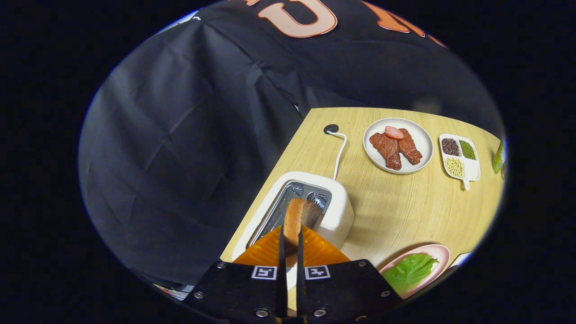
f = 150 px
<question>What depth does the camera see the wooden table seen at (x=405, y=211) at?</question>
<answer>Roughly 24.2cm</answer>
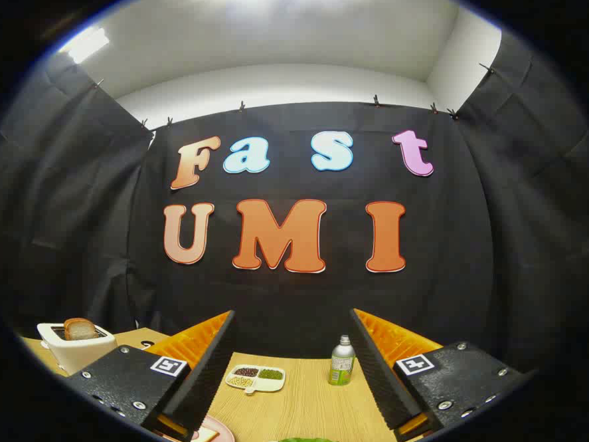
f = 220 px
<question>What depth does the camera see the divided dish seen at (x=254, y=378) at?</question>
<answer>Roughly 44.1cm</answer>
